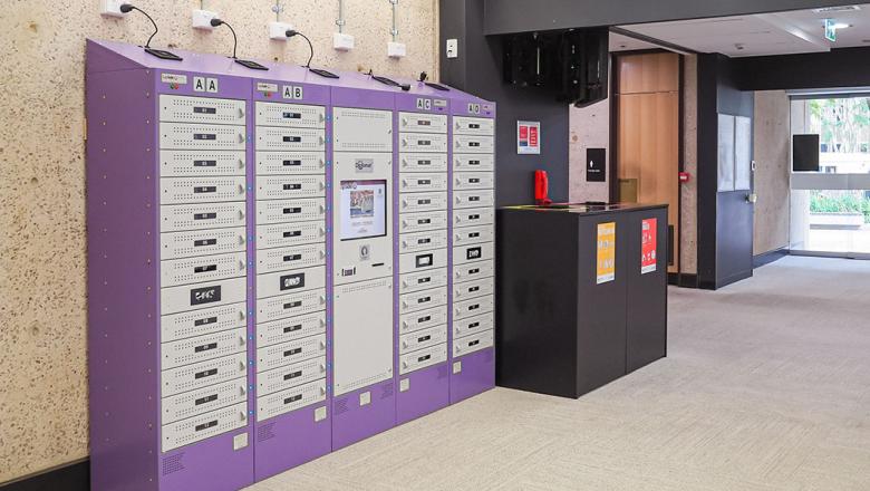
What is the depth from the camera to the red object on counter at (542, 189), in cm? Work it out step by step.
Opposite edges: (538, 169), (544, 205)
Real size parallel to the image plane ~ 24.0 cm
Size in the image = sqrt((544 - 538)**2 + (205 - 169)**2) = 36 px
Focal length ~ 940 px
Depth = focal length * real size / size in the image = 940 * 24.0 / 36 = 626.7 cm
